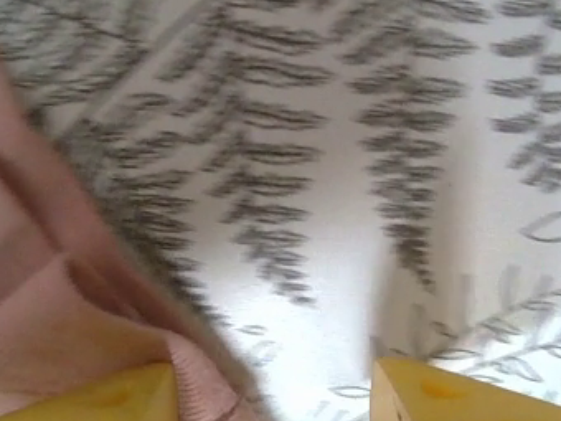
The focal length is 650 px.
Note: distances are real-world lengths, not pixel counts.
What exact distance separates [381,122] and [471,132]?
0.041ft

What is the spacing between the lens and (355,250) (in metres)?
0.092

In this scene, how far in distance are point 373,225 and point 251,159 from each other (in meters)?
0.020

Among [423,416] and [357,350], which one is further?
[357,350]

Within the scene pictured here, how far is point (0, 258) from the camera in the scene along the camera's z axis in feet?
0.287

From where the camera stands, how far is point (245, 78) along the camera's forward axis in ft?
0.265

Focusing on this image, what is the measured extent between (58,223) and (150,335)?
20 millimetres

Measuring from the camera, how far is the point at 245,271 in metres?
0.092

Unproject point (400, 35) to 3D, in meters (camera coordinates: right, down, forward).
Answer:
(0.015, -0.022, 0.080)

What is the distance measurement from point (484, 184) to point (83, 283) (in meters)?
0.057

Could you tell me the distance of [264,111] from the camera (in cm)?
8.3

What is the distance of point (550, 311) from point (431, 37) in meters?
0.047

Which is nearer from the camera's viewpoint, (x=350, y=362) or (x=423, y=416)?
(x=423, y=416)

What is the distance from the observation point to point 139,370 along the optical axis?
89 mm

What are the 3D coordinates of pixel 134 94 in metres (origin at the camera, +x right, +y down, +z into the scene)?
(-0.019, -0.015, 0.081)

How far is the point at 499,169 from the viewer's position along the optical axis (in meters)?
0.089

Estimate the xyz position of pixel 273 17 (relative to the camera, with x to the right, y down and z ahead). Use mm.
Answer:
(-1, -24, 78)

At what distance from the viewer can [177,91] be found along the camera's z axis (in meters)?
0.081

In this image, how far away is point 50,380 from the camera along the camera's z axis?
94mm
